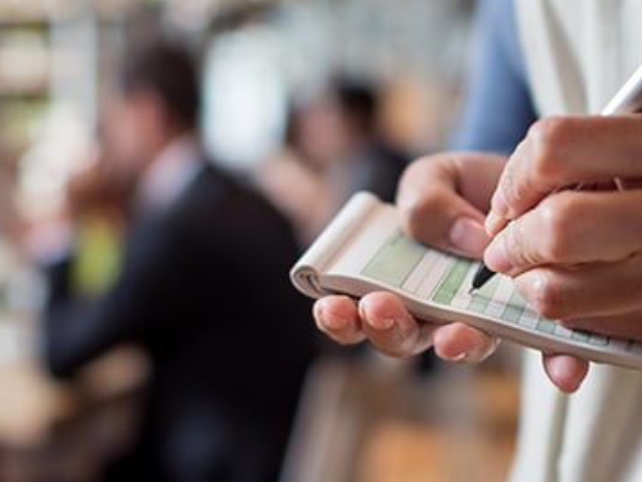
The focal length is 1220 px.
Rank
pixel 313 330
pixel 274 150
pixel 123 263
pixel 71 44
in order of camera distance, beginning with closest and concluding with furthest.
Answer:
pixel 123 263 < pixel 313 330 < pixel 274 150 < pixel 71 44

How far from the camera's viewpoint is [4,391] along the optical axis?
2.57m

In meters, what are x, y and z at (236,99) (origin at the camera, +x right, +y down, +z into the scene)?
(-0.53, -0.88, 7.56)

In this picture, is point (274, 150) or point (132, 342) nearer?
point (132, 342)

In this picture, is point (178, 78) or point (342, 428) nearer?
point (178, 78)

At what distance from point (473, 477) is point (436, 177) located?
3.49 m

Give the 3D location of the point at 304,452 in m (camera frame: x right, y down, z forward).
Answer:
(-0.06, 0.69, 4.02)

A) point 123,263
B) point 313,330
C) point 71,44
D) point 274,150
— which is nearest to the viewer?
point 123,263

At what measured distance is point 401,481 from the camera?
4821 mm

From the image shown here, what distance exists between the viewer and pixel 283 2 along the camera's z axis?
7662mm

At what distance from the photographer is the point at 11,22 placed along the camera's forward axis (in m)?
7.58

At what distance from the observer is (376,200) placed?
763 mm

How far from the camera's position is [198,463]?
2593mm

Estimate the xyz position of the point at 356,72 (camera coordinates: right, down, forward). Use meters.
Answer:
(0.22, -1.06, 7.72)

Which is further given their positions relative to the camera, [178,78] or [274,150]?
[274,150]

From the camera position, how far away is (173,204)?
8.65 feet

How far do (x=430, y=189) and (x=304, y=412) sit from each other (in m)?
3.31

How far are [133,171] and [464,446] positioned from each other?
1.40 metres

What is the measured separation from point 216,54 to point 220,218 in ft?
16.0

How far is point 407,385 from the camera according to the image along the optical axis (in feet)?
12.8

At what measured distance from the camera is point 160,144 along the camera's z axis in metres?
2.82

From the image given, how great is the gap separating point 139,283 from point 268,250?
0.31 m

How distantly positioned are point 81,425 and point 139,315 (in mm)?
648
